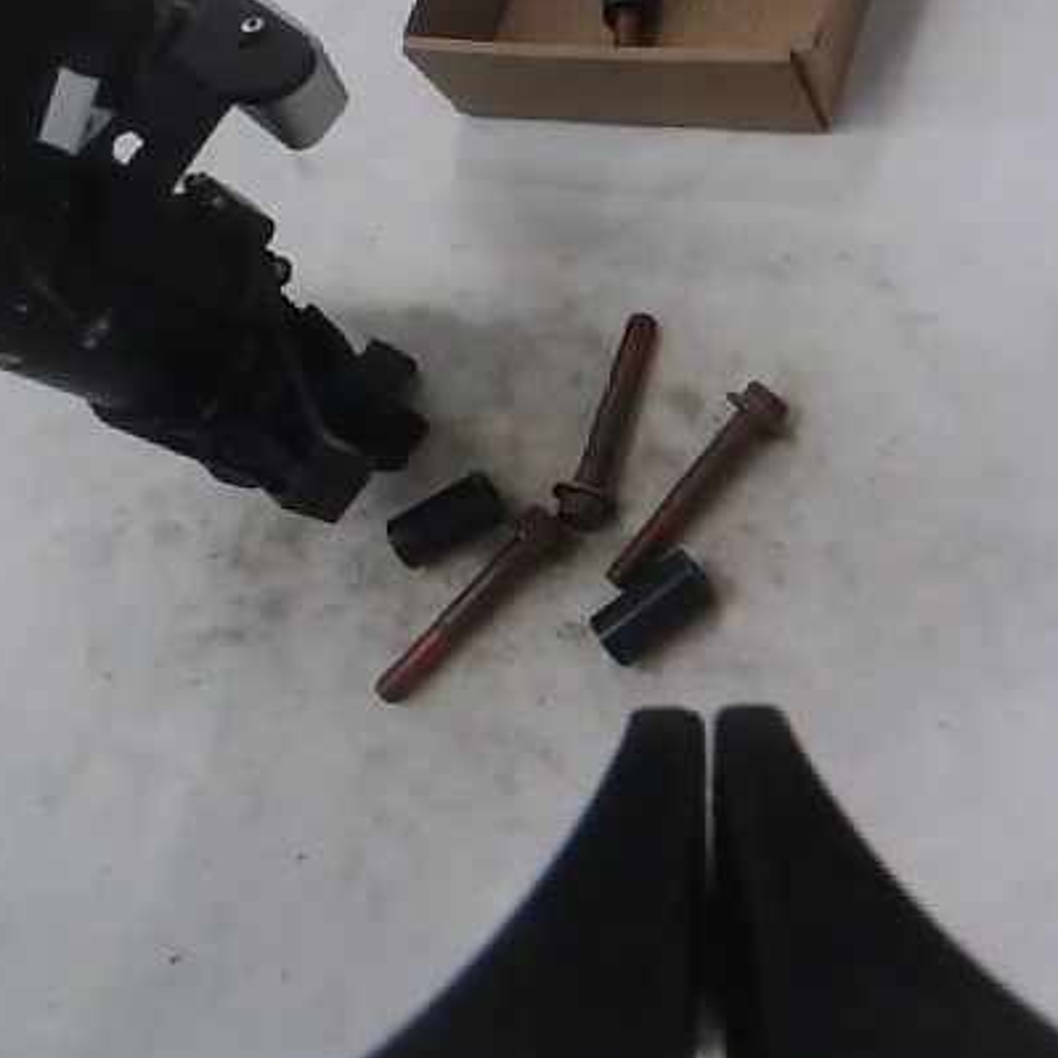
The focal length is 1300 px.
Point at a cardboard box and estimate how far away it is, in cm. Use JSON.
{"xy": [772, 80], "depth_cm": 41.8}
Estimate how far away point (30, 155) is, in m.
0.293
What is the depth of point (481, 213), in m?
0.478
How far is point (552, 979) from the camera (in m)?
0.074
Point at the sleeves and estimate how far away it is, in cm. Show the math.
Pixel: (656, 608)
Endpoints: (604, 652), (701, 569)
Apparent size = sqrt((701 - 604)^2 + (652 - 569)^2) = 128 px
Actual size ≈ 3.7 cm
Depth = focal length * actual size / apparent size = 1300 * 3.7 / 128 = 37.6 cm
